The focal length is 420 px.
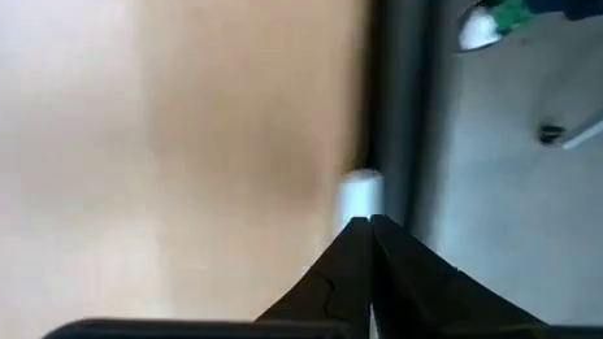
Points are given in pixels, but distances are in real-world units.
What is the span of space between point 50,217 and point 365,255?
0.248 ft

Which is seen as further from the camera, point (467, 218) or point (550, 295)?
point (550, 295)

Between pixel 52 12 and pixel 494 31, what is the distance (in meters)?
0.99

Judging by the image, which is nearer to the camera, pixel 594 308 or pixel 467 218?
pixel 467 218

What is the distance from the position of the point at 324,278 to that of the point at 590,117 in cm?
127.5

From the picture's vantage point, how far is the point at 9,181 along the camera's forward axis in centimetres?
9.8

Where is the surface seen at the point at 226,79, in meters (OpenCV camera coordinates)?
(-0.018, -0.021, 0.100)

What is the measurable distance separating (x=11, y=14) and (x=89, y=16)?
15mm

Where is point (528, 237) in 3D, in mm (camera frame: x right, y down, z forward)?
(651, 194, 1183)

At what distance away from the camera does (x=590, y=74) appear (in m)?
1.05

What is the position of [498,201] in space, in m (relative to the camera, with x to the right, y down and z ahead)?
(0.535, 0.088, 1.124)

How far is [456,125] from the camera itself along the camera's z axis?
102.8 cm

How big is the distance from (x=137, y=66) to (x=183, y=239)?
4.5 cm

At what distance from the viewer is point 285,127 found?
0.11 m

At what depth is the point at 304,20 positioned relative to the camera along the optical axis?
0.10 m

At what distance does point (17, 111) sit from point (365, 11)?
0.08 m

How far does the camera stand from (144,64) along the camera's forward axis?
96 millimetres

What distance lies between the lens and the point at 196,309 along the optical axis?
11.9 cm

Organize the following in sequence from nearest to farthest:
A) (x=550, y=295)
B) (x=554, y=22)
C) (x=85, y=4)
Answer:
(x=85, y=4), (x=554, y=22), (x=550, y=295)

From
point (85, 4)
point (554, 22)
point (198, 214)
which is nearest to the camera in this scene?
point (85, 4)

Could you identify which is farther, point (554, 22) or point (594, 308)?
point (594, 308)

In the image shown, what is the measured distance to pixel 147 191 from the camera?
0.10 metres

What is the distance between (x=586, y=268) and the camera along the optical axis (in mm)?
1275
